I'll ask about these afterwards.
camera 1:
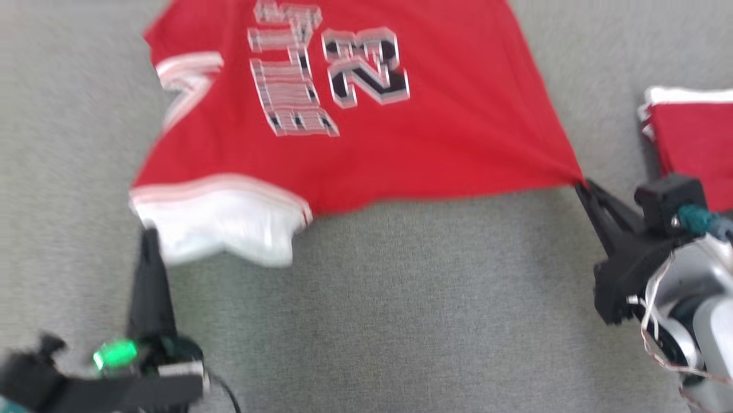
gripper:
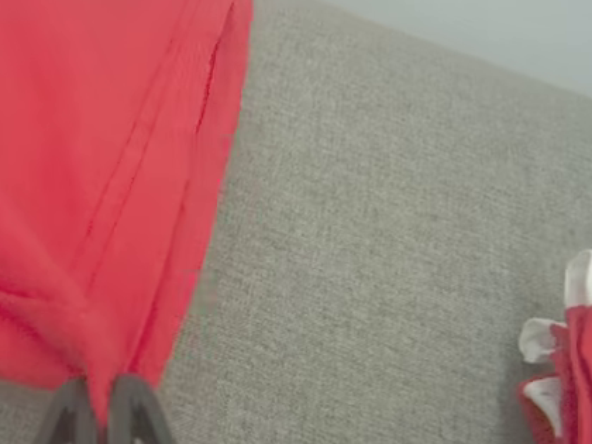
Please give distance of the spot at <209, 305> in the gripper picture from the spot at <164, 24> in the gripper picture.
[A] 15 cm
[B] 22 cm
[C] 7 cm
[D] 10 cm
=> D
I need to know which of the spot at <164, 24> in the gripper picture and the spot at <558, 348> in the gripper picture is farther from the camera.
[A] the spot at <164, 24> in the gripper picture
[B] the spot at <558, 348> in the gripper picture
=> A
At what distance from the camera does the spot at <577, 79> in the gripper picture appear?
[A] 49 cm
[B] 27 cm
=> A
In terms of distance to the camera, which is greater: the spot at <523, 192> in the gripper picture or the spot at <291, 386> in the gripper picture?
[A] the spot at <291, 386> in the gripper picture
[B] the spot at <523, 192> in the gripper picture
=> B
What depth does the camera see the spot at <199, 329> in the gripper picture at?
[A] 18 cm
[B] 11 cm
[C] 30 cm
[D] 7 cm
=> A
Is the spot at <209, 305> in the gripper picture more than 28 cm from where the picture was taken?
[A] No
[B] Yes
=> A
